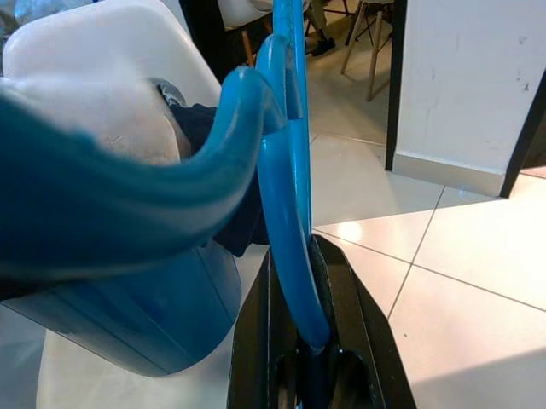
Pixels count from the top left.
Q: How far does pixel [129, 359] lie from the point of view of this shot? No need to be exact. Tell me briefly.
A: Around 17 inches.
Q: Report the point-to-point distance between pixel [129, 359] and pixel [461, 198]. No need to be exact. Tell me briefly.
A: Looks like 40 inches.
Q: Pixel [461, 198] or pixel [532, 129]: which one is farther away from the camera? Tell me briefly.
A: My answer is pixel [461, 198].
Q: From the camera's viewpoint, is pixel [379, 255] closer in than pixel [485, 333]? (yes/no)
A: No
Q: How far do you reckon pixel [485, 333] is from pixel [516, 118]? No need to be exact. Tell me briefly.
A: approx 21 inches
